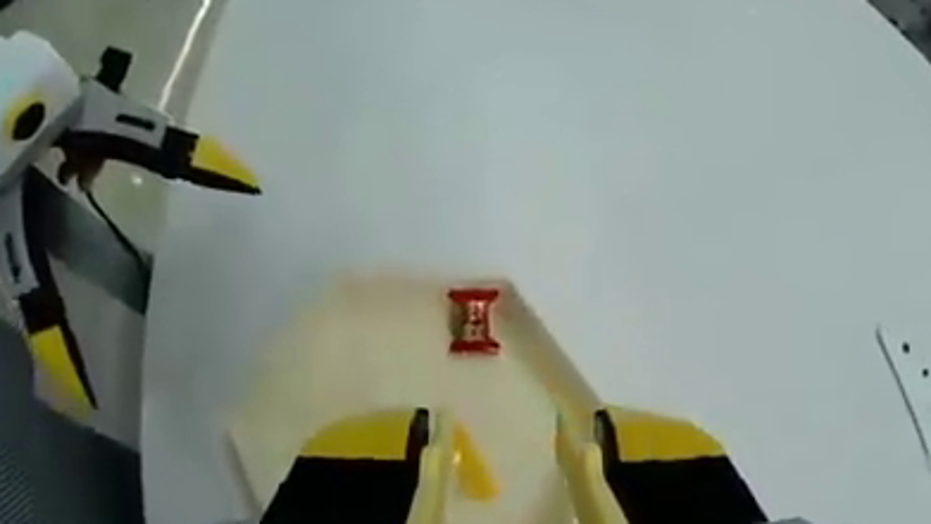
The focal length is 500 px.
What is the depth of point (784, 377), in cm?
31.9
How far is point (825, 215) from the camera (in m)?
0.428
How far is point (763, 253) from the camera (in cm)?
39.1
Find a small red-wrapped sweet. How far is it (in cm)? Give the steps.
Pixel: (470, 303)
Edge pixels: (473, 289), (473, 353)
Apparent span = 353 - 289 = 64 px
True span: about 4.1 cm
Depth = focal length * true span / apparent span = 500 * 4.1 / 64 = 32.0 cm
